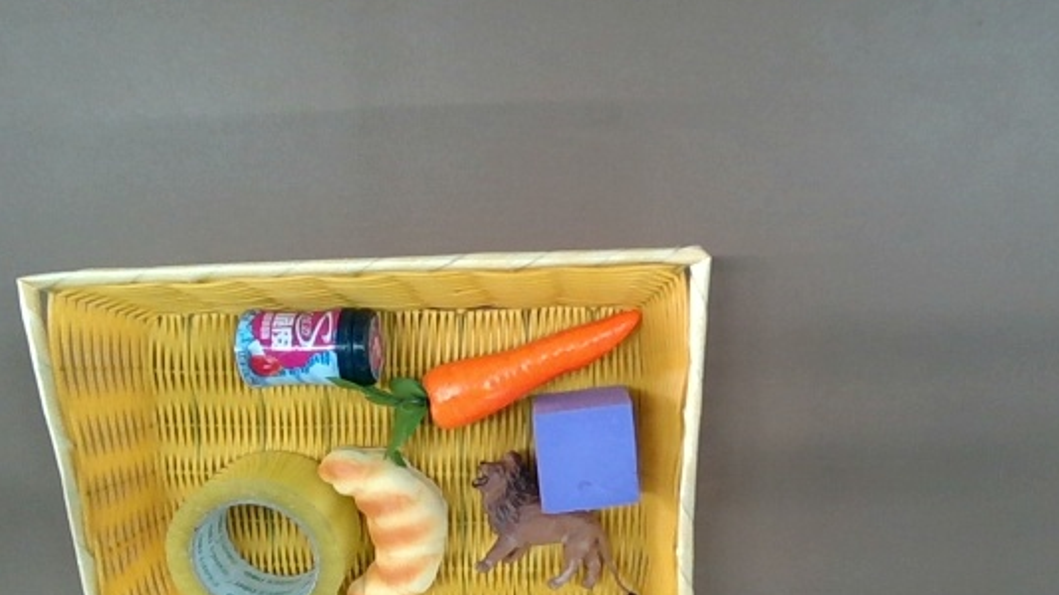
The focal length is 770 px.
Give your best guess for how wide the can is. 0.04 meters
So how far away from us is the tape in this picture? 0.47 meters
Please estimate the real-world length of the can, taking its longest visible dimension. 0.09 meters
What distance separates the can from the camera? 0.45 meters
